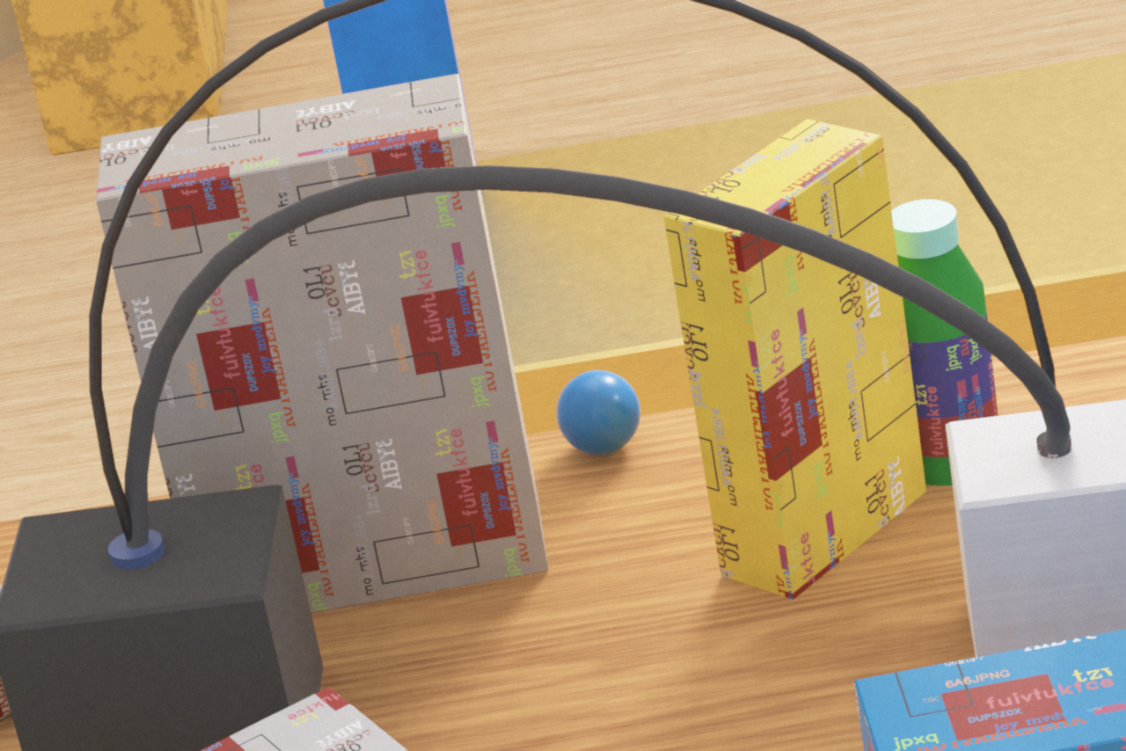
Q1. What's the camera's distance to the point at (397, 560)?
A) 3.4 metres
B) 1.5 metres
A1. B)

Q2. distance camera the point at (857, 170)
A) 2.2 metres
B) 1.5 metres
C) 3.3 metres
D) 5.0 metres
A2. B)

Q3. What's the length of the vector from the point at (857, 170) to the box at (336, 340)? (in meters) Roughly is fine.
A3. 0.2 metres.

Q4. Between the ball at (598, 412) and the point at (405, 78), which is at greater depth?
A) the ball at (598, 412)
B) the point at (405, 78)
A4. B)

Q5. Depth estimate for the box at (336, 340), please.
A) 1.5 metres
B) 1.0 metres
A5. A)

